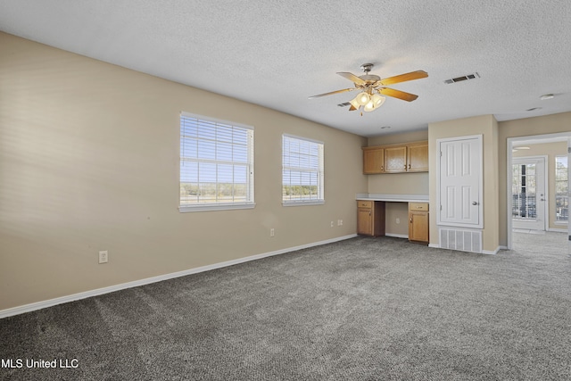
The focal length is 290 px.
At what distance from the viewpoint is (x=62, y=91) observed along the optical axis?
2879 mm

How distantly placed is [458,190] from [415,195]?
122 cm

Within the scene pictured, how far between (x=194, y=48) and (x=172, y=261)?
100 inches

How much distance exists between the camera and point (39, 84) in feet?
9.03

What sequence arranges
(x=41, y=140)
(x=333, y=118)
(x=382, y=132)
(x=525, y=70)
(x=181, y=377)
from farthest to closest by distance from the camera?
(x=382, y=132) > (x=333, y=118) > (x=525, y=70) > (x=41, y=140) > (x=181, y=377)

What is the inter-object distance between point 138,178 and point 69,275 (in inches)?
47.4

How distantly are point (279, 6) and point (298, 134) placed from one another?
3337 mm

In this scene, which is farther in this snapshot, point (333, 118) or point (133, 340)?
point (333, 118)

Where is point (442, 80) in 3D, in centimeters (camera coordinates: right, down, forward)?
(198, -138, 359)

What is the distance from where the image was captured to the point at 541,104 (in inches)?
178

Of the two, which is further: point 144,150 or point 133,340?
point 144,150

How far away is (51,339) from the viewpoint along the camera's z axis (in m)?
2.17

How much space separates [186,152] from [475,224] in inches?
203

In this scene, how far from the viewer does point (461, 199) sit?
5.40 metres

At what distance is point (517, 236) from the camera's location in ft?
22.9

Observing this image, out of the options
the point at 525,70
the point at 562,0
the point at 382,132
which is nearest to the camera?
the point at 562,0

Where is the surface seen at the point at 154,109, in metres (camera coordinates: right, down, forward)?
(-1.63, -1.01, 3.55)

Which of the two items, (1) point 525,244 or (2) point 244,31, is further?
(1) point 525,244

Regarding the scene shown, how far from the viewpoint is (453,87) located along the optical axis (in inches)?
150

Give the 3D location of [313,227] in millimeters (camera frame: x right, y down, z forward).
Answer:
(570, 742, 5785)

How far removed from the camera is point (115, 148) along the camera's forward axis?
10.6ft

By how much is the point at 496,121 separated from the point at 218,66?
17.4 ft

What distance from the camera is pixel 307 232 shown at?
5.64 metres
